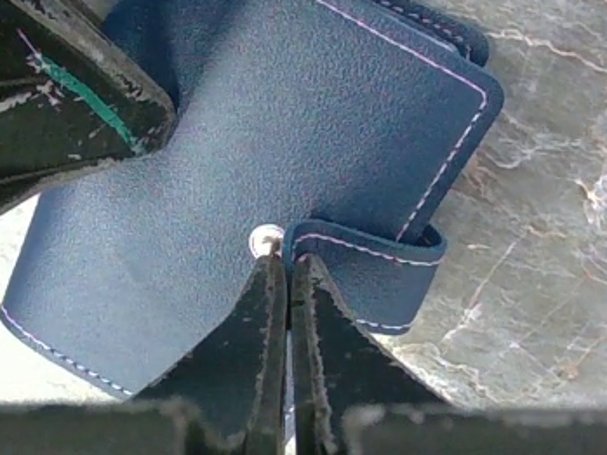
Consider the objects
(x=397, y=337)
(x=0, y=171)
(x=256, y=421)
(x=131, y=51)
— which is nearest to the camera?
(x=256, y=421)

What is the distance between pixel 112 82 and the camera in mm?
129

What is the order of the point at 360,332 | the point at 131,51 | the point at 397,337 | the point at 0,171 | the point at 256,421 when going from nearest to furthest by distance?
the point at 256,421 → the point at 360,332 → the point at 0,171 → the point at 131,51 → the point at 397,337

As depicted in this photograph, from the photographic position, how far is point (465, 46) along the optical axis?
0.15 meters

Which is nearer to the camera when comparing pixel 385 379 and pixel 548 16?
pixel 385 379

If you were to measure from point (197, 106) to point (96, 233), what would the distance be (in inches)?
1.49

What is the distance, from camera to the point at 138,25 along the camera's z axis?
0.15m

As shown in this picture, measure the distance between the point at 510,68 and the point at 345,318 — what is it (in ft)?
0.24

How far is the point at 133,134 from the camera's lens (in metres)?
0.14

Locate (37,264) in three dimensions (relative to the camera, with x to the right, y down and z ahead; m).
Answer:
(-0.060, 0.008, 0.170)

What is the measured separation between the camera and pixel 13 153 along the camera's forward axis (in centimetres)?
12.6

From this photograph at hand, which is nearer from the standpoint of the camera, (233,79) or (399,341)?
(233,79)

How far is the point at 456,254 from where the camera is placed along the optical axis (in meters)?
0.17

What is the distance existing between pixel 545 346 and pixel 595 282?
1.9cm

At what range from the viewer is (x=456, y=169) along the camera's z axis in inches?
5.87

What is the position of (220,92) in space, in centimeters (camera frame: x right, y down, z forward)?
(-1.7, -2.7, 14.8)

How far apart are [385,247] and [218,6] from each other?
58 millimetres

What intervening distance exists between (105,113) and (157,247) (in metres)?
0.04

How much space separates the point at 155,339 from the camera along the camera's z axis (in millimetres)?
169

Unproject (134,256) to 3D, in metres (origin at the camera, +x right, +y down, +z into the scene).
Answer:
(-0.037, 0.006, 0.164)

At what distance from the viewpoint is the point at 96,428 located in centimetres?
3.5

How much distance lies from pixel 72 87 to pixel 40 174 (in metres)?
0.02

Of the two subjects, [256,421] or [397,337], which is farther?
[397,337]
